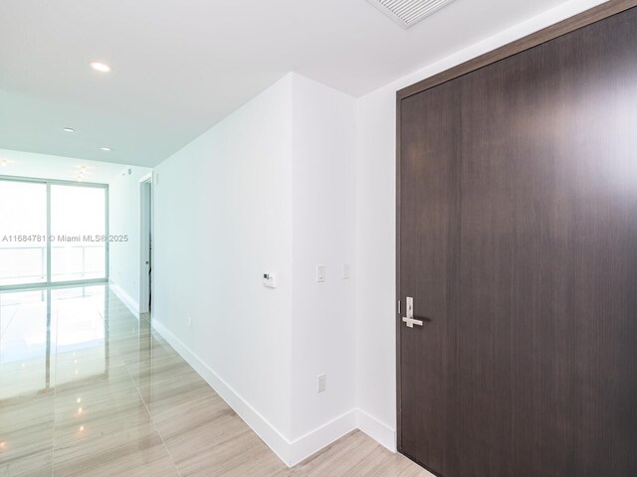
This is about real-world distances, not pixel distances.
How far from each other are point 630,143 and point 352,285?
1.68 m

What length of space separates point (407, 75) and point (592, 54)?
97 centimetres

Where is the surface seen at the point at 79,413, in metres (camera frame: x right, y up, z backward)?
(-1.98, -1.45, -2.52)

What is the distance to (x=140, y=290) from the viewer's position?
542cm

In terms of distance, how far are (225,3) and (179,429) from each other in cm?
278

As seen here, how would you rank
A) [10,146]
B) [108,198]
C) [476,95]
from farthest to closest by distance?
[108,198]
[10,146]
[476,95]

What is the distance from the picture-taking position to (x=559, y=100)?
139cm

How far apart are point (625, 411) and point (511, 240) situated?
0.80 m

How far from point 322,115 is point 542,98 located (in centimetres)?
128

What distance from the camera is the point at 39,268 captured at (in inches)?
306

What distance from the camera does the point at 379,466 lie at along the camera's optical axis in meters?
1.95

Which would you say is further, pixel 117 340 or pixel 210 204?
pixel 117 340

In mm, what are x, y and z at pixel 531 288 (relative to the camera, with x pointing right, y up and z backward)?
(1035, -244, -1479)

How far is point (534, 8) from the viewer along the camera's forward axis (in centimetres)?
142

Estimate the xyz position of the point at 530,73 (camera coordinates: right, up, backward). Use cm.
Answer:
(103, 80, -147)

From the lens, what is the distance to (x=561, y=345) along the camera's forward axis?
4.55 ft

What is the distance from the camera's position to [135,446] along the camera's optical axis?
2141 millimetres

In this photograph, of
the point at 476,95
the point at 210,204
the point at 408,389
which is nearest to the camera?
the point at 476,95

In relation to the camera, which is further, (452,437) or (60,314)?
(60,314)

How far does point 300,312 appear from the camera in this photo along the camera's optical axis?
6.67 ft

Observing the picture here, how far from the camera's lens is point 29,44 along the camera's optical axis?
5.50ft

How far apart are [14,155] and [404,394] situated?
706cm

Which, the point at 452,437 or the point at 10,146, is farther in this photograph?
the point at 10,146
